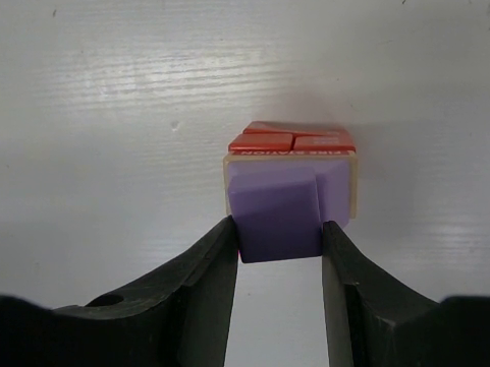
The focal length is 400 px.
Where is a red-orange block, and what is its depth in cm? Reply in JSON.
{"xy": [280, 142], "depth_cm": 19.5}
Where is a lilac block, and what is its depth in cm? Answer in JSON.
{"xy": [273, 201], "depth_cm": 14.1}
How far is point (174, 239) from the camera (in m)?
0.269
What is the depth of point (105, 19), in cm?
23.2
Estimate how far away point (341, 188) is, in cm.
16.8
